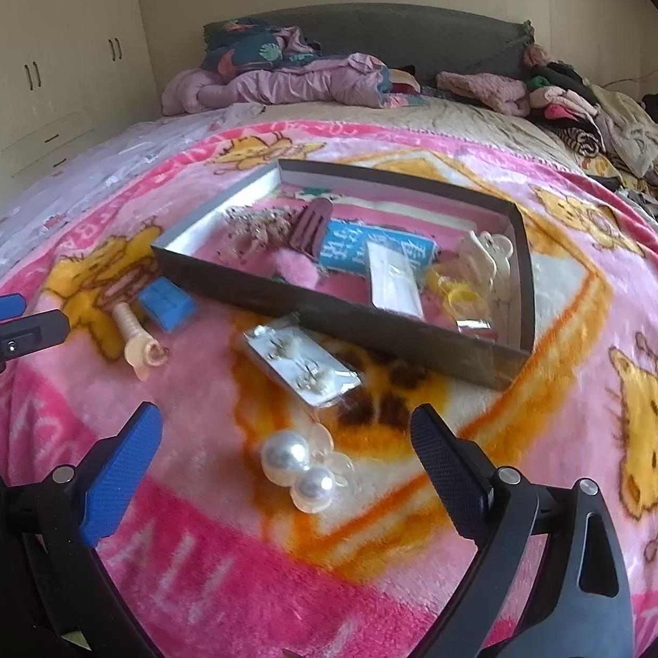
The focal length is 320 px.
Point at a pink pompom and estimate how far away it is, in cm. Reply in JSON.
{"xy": [295, 266], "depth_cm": 22.7}
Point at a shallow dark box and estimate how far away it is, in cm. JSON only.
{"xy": [474, 359], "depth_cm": 16.6}
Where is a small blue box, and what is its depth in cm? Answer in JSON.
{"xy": [164, 302], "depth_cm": 23.3}
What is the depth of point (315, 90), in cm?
108.1
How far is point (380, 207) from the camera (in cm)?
34.0
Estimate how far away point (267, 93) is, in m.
1.146
